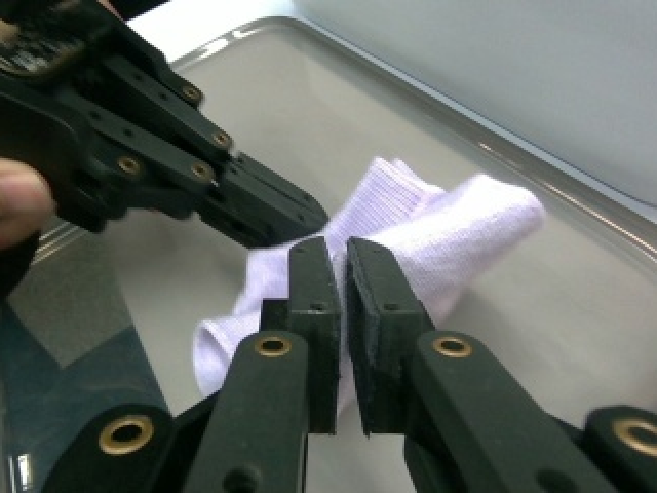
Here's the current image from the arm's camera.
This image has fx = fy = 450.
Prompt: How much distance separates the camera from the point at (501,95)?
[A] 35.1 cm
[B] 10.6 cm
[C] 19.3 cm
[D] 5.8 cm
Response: [C] 19.3 cm

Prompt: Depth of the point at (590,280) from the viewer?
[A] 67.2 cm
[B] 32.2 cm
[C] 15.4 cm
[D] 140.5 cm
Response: [C] 15.4 cm

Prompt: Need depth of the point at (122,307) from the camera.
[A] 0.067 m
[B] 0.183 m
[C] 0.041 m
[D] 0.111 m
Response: [B] 0.183 m

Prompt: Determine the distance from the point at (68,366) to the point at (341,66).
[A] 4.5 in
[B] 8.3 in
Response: [B] 8.3 in

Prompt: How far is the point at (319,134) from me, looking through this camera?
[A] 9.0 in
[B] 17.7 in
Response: [A] 9.0 in

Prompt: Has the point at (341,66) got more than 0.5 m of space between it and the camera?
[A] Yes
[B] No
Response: [B] No

